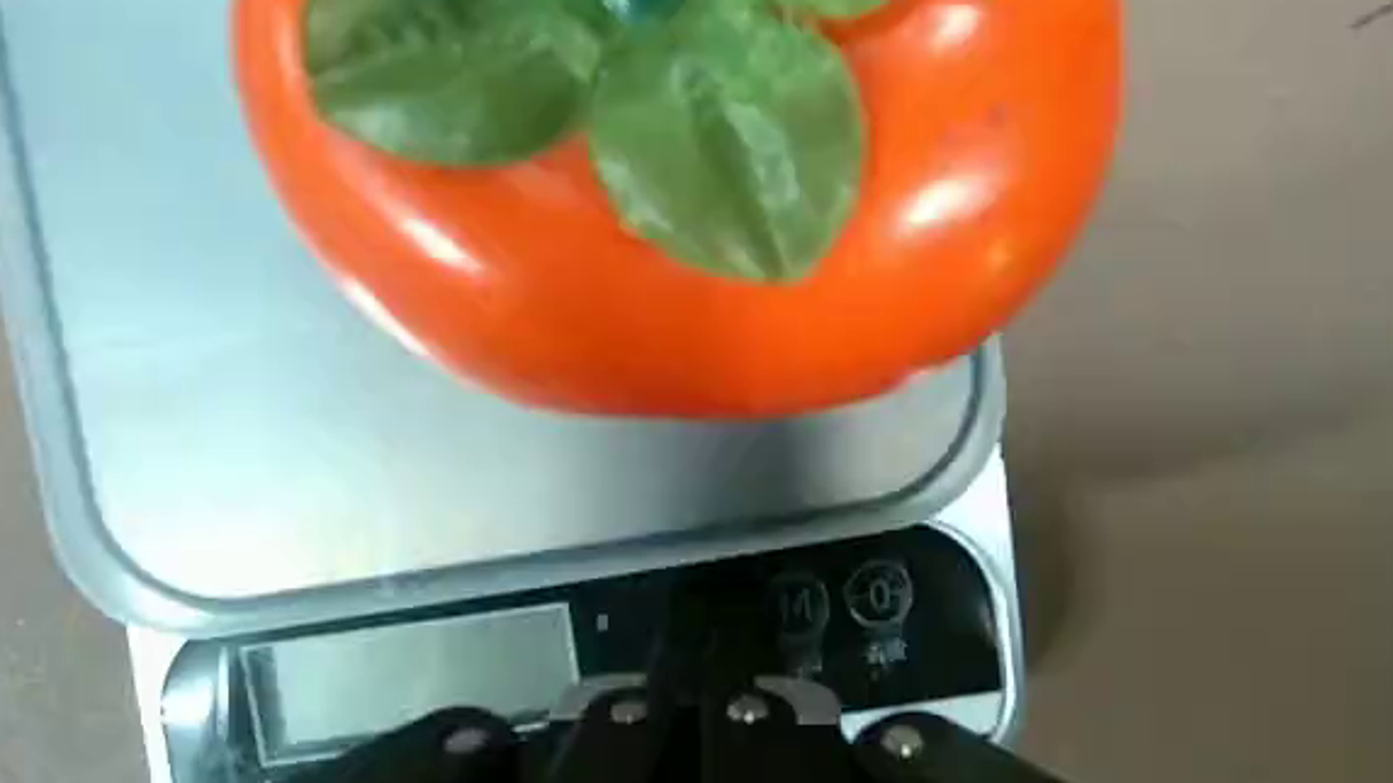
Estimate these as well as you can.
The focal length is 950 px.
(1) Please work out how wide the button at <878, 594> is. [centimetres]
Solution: Approximately 1.2 centimeters
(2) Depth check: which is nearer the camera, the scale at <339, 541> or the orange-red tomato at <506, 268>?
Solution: The orange-red tomato
